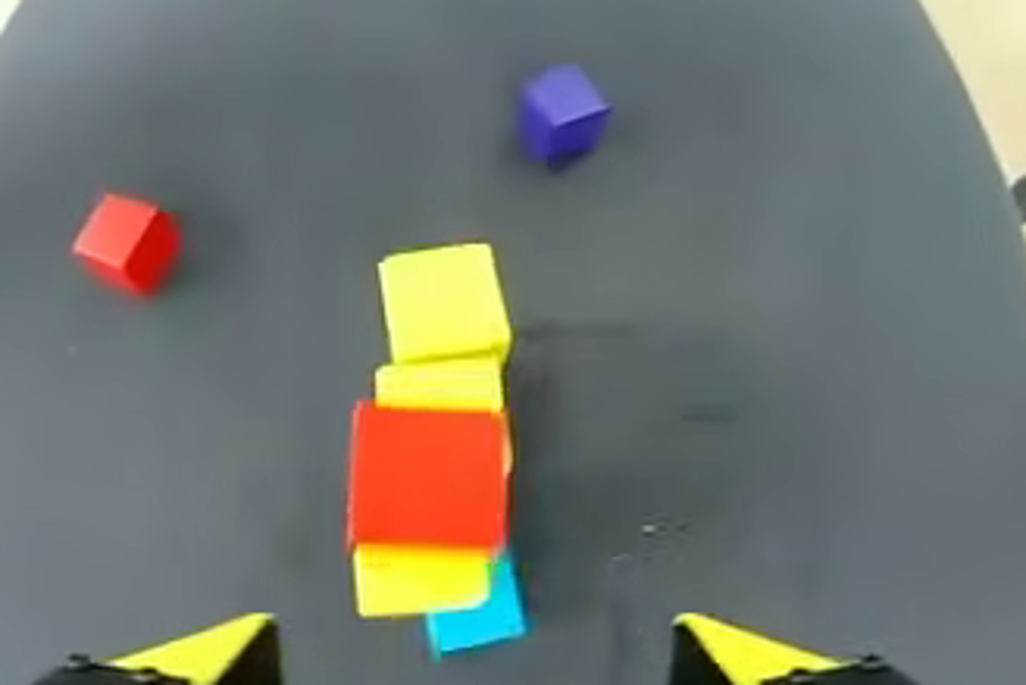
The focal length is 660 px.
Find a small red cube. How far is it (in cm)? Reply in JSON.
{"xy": [126, 242], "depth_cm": 23.2}
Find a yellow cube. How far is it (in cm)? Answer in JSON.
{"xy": [439, 295], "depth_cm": 17.0}
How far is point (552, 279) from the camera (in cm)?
27.5
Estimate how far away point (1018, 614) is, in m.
0.246
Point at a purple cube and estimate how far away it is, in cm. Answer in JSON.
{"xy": [564, 114], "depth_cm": 26.7}
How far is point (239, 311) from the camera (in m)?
0.258
